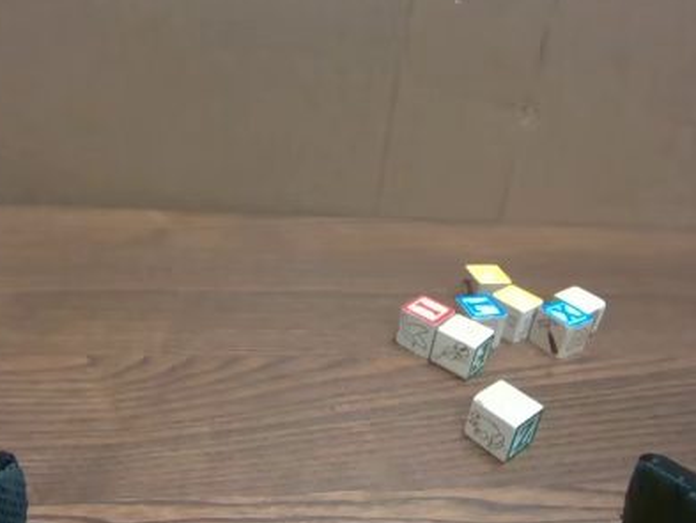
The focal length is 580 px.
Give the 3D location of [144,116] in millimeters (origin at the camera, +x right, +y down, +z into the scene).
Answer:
(-202, -143, 561)

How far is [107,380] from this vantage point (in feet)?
1.165

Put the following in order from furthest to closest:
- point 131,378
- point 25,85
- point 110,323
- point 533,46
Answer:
1. point 533,46
2. point 25,85
3. point 110,323
4. point 131,378

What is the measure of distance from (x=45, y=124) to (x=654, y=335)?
58.7 cm

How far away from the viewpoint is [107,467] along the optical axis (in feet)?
0.971

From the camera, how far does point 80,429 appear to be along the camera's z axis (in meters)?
0.316

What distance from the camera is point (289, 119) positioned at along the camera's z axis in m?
0.584

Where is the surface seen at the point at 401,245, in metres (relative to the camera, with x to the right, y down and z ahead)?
(0.052, -0.015, 0.586)

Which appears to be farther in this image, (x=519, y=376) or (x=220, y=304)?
(x=220, y=304)

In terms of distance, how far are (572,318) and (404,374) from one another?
0.454 feet

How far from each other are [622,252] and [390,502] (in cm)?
45.1

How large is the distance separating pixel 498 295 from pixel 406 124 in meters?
0.232

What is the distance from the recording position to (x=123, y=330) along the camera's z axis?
405 mm

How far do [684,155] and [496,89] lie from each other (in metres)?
0.243

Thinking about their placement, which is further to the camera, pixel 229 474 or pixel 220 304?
pixel 220 304

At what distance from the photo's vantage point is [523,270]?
22.33 inches

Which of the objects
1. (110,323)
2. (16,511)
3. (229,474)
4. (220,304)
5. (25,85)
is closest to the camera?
(16,511)

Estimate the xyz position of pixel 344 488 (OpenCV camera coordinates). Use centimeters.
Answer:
(-0.2, 12.2, 30.6)

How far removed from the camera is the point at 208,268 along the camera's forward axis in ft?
1.638

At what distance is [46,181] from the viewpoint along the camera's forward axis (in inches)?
22.63

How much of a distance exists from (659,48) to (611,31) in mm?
59

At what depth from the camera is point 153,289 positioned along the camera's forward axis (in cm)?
45.9
